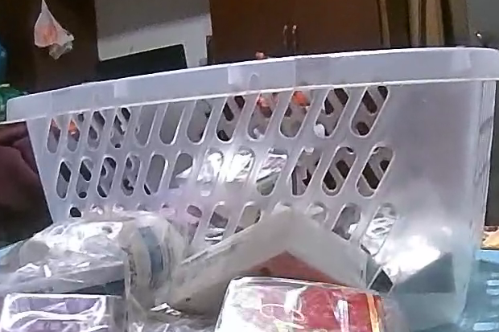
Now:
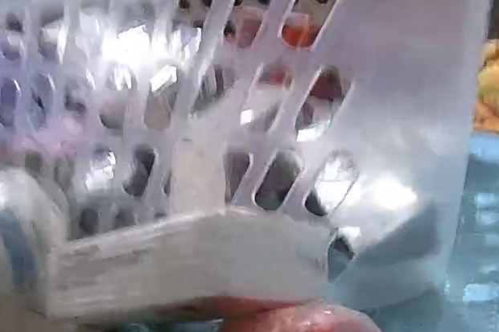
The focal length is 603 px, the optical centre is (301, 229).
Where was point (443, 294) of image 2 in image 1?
[458, 329]
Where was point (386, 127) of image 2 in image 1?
[417, 191]
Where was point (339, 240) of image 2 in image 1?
[382, 275]
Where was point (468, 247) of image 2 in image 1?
[481, 304]
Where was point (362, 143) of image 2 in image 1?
[401, 200]
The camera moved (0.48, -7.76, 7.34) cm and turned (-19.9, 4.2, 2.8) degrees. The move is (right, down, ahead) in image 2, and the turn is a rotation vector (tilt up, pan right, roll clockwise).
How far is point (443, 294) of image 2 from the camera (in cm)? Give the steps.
Same point in image 1: (458, 329)
Lens distortion: small
Without the rotation = (458, 329) rotated by (19.9, -4.2, -2.8) degrees = (411, 111)
Disparity in y = 111 - 294 = -183 px
Pixels from centre = 111 - 229 = -118 px
Depth = (focal length * move down - pixels from centre * move ahead) / disparity = (603 * (-7.76) - (-118) * 7.34) / (-183) = (-4679.28 - (-866.12)) / (-183) = -3813.16 / (-183) = 20.8 cm
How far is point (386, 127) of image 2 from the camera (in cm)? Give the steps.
Same point in image 1: (417, 191)
Lens distortion: small
Without the rotation = (417, 191) rotated by (19.9, -4.2, -2.8) degrees = (372, -37)
Disparity in y = -37 - 127 = -164 px
Pixels from centre = -37 - 229 = -266 px
Depth = (focal length * move down - pixels from centre * move ahead) / disparity = (603 * (-7.76) - (-266) * 7.34) / (-164) = (-4679.28 - (-1952.44)) / (-164) = -2726.84 / (-164) = 16.6 cm
